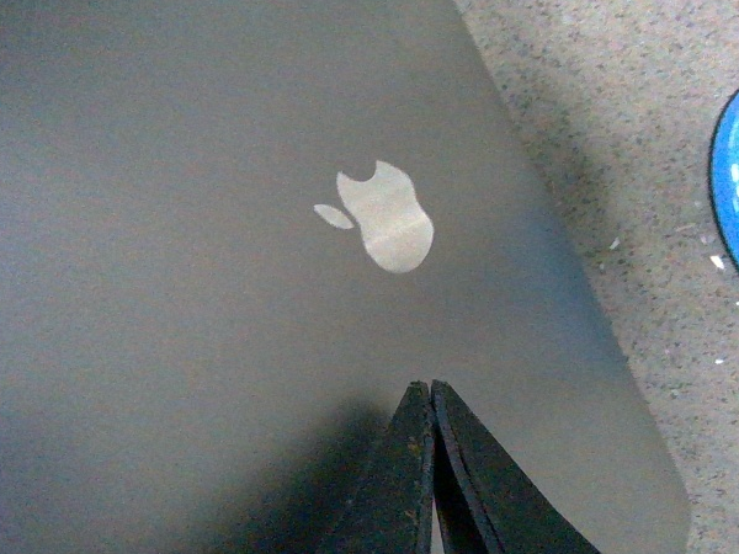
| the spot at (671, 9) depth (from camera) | 9.7 inches |
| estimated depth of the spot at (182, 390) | 3.4 inches |
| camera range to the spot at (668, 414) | 8.3 inches |
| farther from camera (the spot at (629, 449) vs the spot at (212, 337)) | the spot at (629, 449) |
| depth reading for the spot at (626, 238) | 8.7 inches |
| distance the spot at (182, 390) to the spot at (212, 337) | 0.4 inches |
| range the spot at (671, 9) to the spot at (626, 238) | 4.9 inches |
